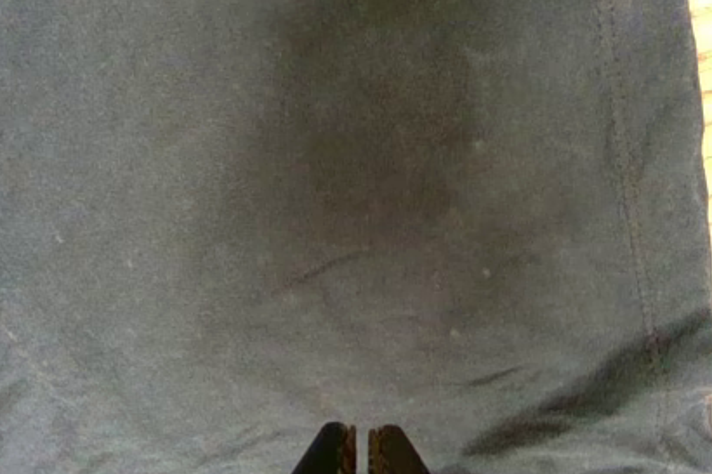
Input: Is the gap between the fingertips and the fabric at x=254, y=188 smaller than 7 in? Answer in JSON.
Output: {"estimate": true}
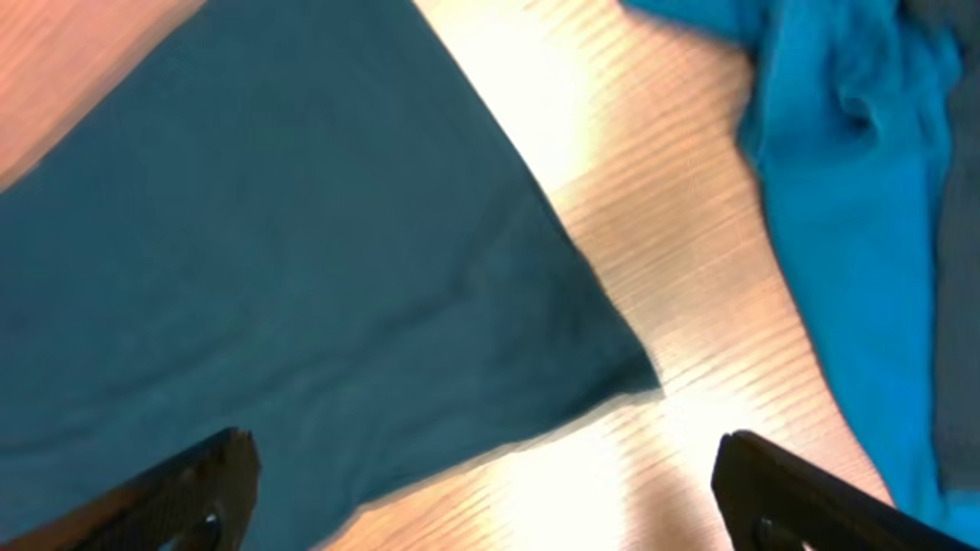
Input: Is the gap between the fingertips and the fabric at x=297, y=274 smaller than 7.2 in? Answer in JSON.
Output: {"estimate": false}
